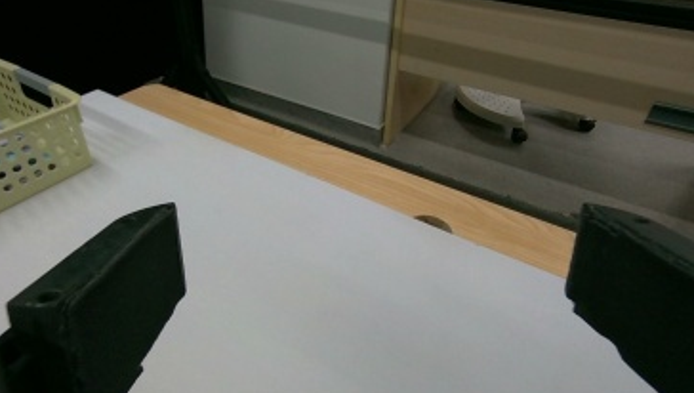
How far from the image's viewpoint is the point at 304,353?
0.30 meters

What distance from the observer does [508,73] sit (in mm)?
1312

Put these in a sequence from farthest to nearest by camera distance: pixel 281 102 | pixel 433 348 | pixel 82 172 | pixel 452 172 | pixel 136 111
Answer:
pixel 281 102
pixel 452 172
pixel 136 111
pixel 82 172
pixel 433 348

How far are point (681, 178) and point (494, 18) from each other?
3.179 feet

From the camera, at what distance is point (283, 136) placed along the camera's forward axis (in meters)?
0.58

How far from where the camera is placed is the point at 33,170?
1.368 ft

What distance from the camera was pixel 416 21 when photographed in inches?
53.37

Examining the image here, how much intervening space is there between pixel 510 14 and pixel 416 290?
114.0 cm

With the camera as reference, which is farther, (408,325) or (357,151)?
(357,151)

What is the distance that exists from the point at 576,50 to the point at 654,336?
1338 mm

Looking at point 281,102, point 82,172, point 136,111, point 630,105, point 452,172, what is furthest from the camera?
point 281,102

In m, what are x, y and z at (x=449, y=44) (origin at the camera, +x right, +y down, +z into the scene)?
(0.332, -0.494, 1.349)

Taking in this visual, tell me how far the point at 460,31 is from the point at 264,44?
787 millimetres

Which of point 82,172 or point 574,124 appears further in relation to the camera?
point 574,124

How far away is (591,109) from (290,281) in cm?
123.3

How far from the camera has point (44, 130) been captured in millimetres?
410

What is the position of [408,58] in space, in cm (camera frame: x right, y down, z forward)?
(21.4, -48.0, 143.7)

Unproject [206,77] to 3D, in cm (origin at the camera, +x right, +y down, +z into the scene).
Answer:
(-52.8, -44.9, 153.9)

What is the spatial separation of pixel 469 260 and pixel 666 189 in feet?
4.94

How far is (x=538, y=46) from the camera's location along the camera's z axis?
1.23 m

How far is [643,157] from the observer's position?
1646 millimetres

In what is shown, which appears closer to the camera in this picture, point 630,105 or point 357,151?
point 630,105

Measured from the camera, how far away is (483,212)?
46.7 cm
